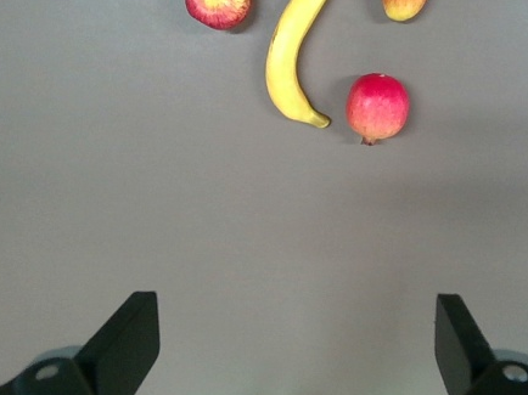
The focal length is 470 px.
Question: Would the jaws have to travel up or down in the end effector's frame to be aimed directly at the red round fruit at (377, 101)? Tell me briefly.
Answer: It's up.

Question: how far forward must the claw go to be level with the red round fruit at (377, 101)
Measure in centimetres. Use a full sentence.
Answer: The forward offset of the red round fruit at (377, 101) from the gripper's fingertips along the gripper's axis is 38.7 centimetres.

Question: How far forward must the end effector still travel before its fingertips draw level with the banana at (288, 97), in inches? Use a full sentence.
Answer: Along the gripper's pointing direction, the banana at (288, 97) lies ahead of the fingertips by 16.8 inches.

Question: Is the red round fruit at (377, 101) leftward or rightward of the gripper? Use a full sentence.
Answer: Horizontally, the red round fruit at (377, 101) is offset from the gripper to the right.

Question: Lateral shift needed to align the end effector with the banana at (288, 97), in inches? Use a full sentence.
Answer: I need to move sideways to line up with the banana at (288, 97), and the move is 1.4 inches left.

